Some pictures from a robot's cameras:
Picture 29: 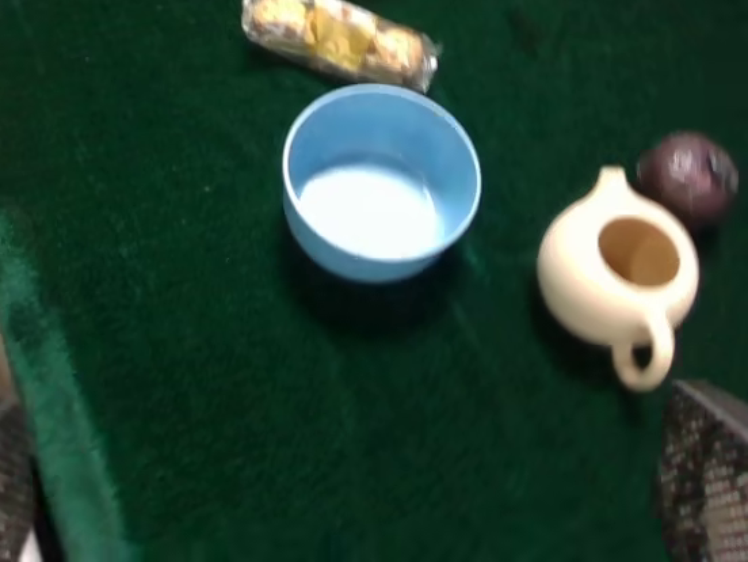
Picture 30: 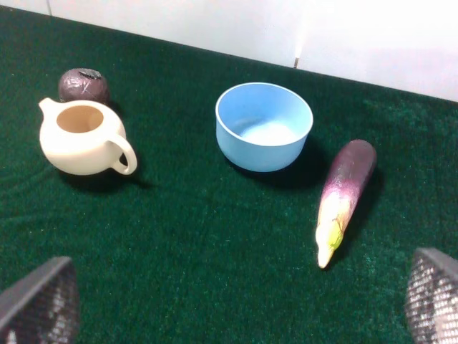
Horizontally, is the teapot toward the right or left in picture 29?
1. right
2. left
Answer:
1
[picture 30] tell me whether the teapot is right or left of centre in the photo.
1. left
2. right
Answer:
1
